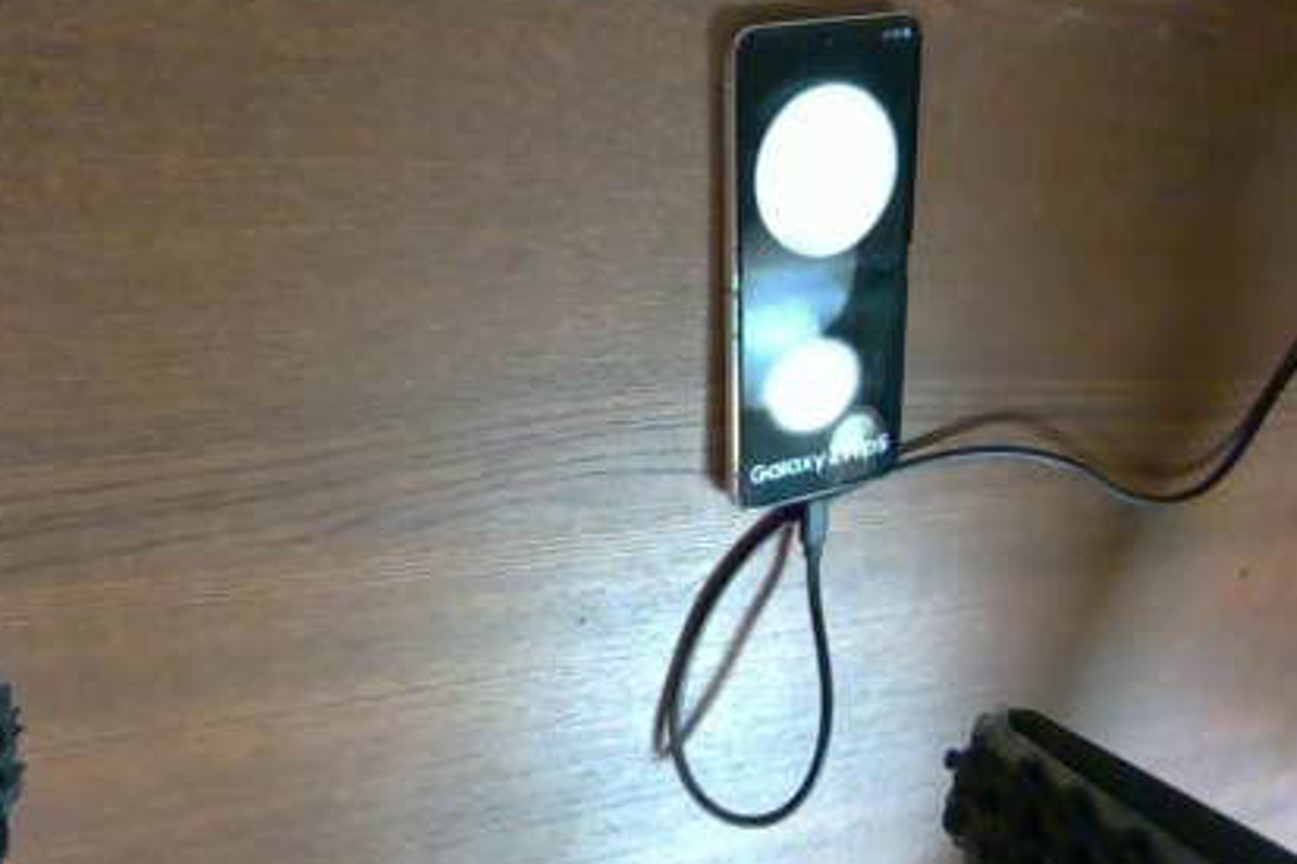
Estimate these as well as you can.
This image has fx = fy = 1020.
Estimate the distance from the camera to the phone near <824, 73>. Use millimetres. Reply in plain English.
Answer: Estimated at 322 mm.
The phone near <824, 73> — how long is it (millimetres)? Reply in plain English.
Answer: Looks like 164 mm.
